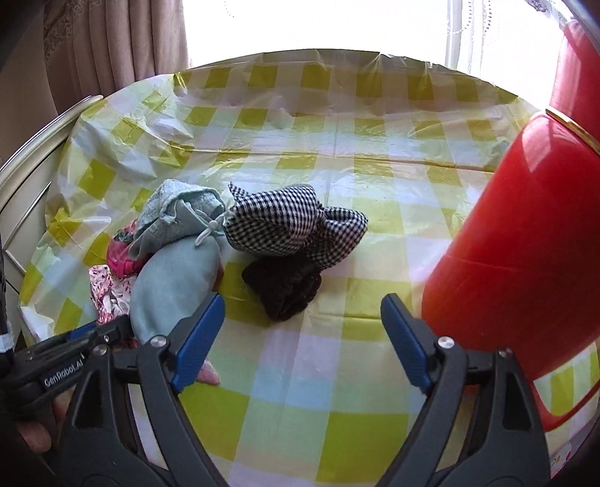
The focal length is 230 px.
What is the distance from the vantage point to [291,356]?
0.15 metres

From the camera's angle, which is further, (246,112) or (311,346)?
(246,112)

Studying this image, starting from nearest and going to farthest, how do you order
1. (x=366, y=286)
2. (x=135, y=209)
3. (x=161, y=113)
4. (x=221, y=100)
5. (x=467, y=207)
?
(x=366, y=286), (x=467, y=207), (x=135, y=209), (x=161, y=113), (x=221, y=100)

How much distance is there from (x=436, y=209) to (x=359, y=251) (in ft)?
0.41

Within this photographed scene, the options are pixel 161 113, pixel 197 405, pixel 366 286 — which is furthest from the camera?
pixel 161 113

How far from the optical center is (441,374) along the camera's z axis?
0.177 feet

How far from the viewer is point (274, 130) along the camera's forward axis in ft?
1.28

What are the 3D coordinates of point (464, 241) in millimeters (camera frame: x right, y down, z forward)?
(95, 5, 112)

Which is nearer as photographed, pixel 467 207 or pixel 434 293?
pixel 434 293

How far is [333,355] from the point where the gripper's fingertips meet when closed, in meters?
0.06

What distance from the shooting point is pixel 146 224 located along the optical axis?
18.7cm

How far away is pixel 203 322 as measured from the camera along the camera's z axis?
88mm

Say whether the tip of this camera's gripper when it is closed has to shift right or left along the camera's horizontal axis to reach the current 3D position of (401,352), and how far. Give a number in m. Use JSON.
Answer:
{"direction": "right", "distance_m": 0.040}

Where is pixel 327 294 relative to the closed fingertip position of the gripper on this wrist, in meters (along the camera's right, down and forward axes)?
(0.019, 0.013, 0.053)

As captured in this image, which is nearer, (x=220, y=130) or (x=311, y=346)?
(x=311, y=346)

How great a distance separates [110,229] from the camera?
246 millimetres

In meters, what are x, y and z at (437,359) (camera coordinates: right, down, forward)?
(0.048, 0.045, 0.063)

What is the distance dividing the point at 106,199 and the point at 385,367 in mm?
428

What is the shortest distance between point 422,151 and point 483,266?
0.30 meters

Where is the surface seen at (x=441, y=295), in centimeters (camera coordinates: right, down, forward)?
(9.0, 4.0, 12.7)

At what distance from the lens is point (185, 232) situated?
185mm

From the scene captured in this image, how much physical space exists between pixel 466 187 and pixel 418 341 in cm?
30.1

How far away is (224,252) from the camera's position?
218 millimetres

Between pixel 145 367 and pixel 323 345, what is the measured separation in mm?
126

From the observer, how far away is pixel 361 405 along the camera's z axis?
119 mm

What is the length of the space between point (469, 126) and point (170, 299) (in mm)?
511

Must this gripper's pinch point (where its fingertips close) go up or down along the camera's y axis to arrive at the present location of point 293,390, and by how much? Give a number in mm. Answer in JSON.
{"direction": "down", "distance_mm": 71}
